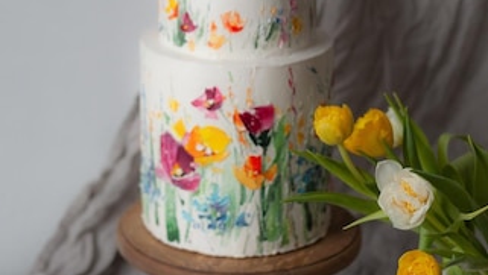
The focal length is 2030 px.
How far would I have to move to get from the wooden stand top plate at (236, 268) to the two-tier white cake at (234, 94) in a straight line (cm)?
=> The real-world distance between the wooden stand top plate at (236, 268) and the two-tier white cake at (234, 94) is approximately 15 centimeters.
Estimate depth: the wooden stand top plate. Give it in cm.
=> The distance from the camera to the wooden stand top plate is 172 centimeters.
